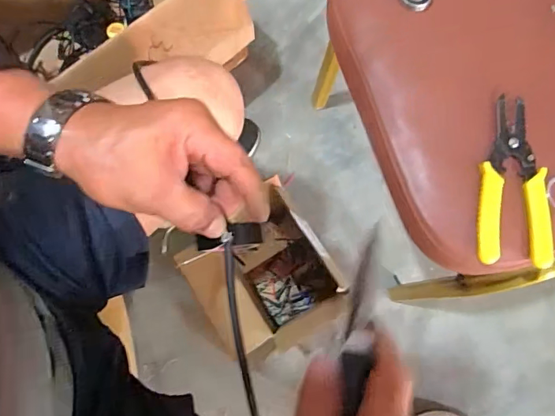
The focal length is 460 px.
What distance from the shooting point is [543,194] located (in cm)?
39.9

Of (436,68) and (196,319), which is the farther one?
(196,319)

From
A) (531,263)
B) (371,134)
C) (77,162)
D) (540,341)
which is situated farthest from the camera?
(540,341)

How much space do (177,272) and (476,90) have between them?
566 millimetres

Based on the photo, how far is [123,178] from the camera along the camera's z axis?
0.900ft

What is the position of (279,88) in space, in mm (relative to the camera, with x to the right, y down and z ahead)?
(7, -245, 910)

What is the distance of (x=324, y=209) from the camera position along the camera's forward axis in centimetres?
88.9

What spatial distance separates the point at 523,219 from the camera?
0.401 m

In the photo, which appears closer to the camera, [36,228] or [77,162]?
[77,162]

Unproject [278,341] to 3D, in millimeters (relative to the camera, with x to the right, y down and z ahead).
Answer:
(4, 234, 834)

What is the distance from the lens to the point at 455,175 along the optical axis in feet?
1.350

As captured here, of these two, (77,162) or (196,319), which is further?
(196,319)

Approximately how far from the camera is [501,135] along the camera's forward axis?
40.9 cm

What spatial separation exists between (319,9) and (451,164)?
25.17 inches

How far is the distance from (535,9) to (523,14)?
14mm

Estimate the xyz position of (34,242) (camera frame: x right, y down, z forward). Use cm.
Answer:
(-21.4, 2.8, 42.7)

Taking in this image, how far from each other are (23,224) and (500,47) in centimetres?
47.6

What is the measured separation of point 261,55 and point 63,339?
67.8 centimetres

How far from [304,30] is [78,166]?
75.8 cm

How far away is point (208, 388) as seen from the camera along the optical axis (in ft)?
2.640

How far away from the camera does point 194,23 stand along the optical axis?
686 mm

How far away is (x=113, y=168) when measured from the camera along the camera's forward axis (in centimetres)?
27.4

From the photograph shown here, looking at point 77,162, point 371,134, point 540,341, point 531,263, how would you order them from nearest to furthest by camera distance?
1. point 77,162
2. point 531,263
3. point 371,134
4. point 540,341
